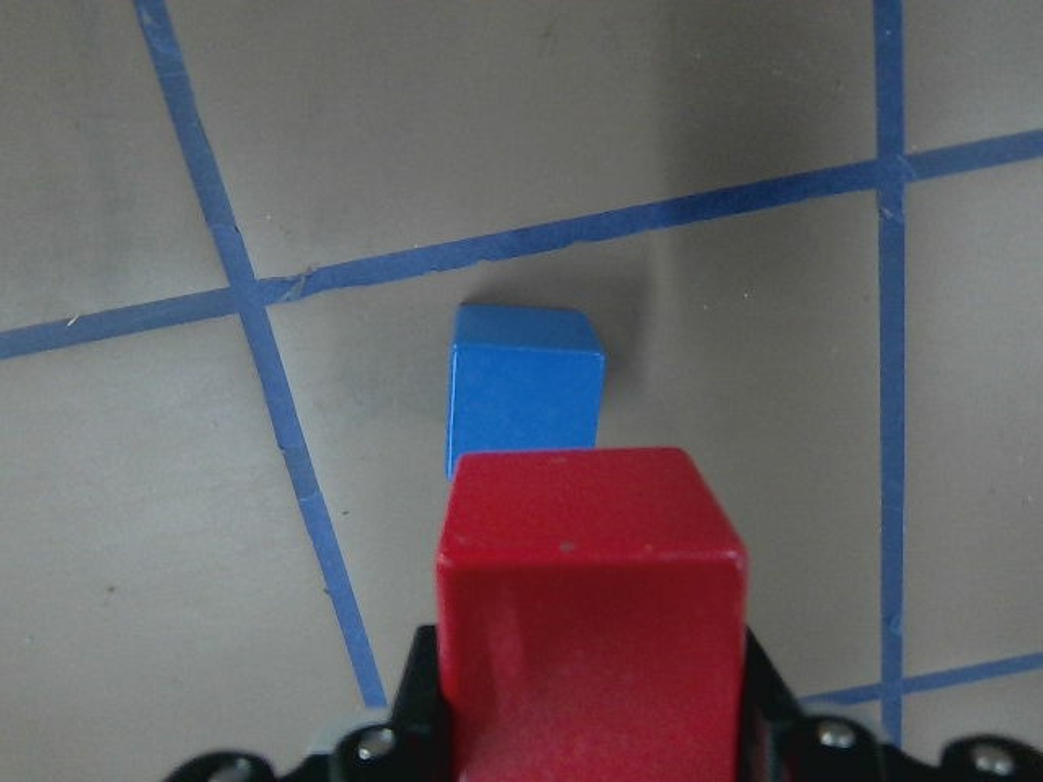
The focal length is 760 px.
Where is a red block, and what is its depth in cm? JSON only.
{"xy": [592, 566], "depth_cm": 12.3}
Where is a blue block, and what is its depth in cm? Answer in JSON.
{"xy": [527, 367], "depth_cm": 23.9}
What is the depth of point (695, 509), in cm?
13.6
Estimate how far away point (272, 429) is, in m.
0.295
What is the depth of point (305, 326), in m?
0.281
